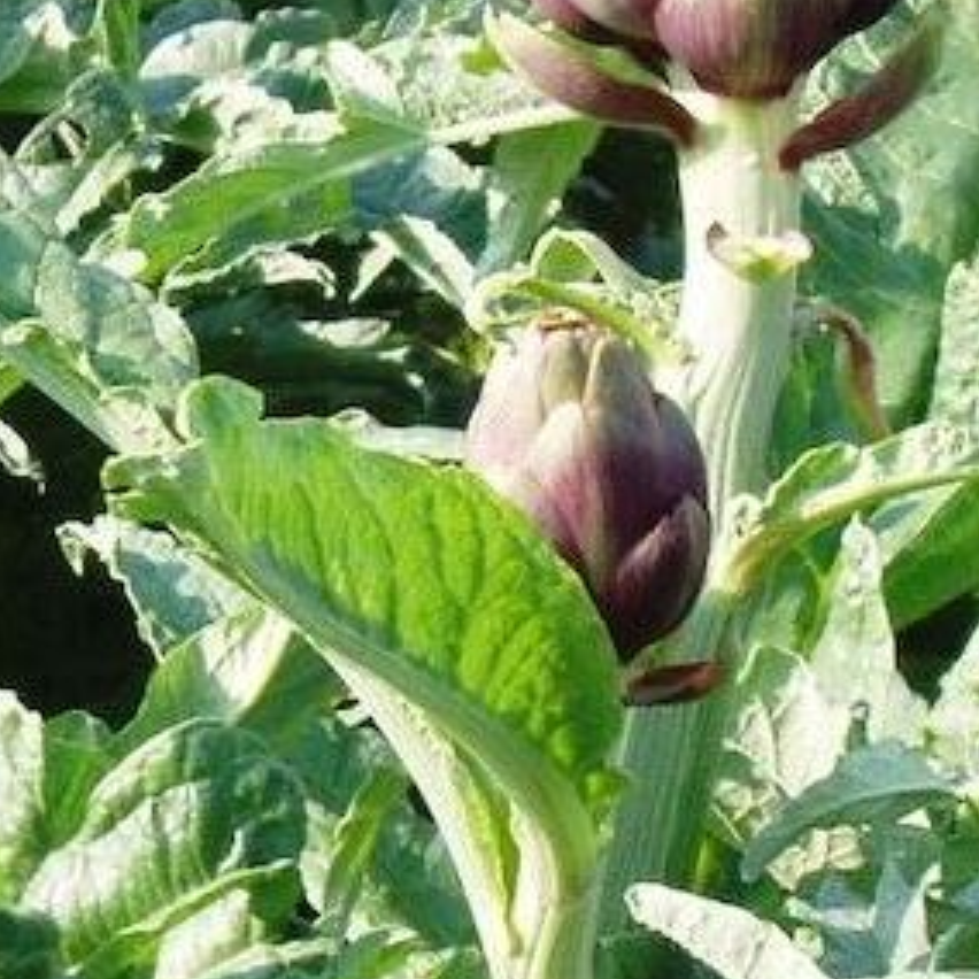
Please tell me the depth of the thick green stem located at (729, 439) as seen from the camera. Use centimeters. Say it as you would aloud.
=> one hundred fifteen centimetres
